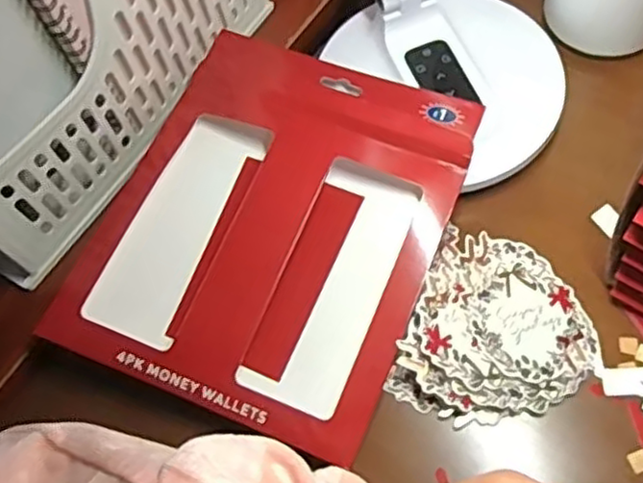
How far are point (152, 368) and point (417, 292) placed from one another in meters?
0.15

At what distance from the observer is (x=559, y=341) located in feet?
1.25

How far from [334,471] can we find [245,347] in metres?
0.14

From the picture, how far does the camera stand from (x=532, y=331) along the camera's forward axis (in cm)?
38.0

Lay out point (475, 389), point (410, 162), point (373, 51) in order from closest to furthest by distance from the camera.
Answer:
point (475, 389) → point (410, 162) → point (373, 51)

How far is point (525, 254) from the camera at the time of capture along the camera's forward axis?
40.3cm

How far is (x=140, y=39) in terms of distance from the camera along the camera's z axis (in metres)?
0.41

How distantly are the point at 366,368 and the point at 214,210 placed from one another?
0.456 ft

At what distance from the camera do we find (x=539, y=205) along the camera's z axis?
42.7cm

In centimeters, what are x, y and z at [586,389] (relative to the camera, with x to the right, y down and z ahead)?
(14.9, 8.3, 37.4)

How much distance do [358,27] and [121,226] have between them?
0.22 meters

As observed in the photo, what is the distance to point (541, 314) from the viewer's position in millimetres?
385

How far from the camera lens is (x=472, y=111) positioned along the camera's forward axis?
430 mm

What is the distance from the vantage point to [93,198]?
0.45 meters

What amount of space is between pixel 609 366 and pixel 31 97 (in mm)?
358

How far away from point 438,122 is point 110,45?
0.20 m

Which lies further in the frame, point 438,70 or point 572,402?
point 438,70

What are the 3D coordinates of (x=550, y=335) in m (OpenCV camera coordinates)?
(0.131, 0.053, 0.380)

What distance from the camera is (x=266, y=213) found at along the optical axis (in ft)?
1.35

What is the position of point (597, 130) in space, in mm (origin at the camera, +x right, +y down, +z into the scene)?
(187, -75, 447)

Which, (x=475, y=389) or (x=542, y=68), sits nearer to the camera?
(x=475, y=389)

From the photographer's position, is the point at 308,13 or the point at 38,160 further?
the point at 308,13

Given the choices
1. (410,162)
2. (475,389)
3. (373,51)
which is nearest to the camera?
(475,389)
